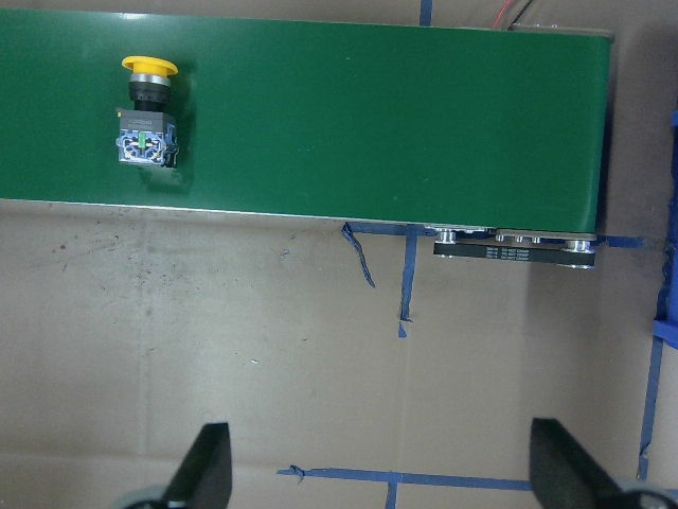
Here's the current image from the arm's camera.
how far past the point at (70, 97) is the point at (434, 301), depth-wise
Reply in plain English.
Measured from the camera, the point at (434, 301) sits behind the point at (70, 97) by 0.077 m.
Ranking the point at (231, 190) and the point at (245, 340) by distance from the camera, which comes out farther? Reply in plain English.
Of the pair the point at (231, 190) and the point at (245, 340), the one farther out is the point at (245, 340).
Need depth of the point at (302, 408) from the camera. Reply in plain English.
The point at (302, 408) appears at a camera distance of 0.475 m.
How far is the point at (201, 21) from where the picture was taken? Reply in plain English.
The estimated depth of the point at (201, 21) from the camera is 0.380 m.
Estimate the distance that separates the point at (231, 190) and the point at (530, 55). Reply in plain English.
The distance separating the point at (231, 190) and the point at (530, 55) is roughly 0.254 m.
